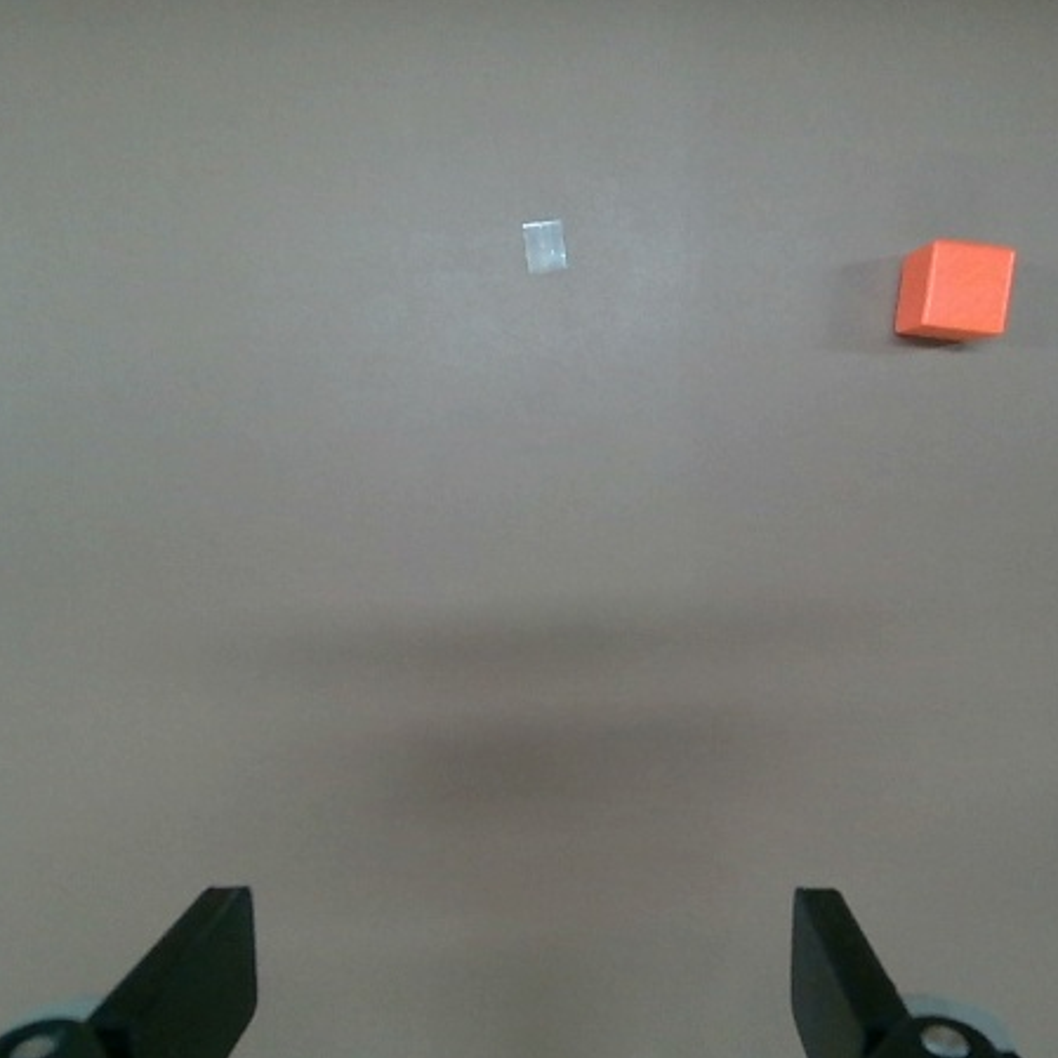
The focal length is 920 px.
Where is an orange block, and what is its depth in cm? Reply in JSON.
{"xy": [957, 281], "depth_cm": 52.8}
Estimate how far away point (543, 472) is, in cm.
58.9
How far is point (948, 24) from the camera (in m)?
0.55
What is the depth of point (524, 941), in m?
0.64
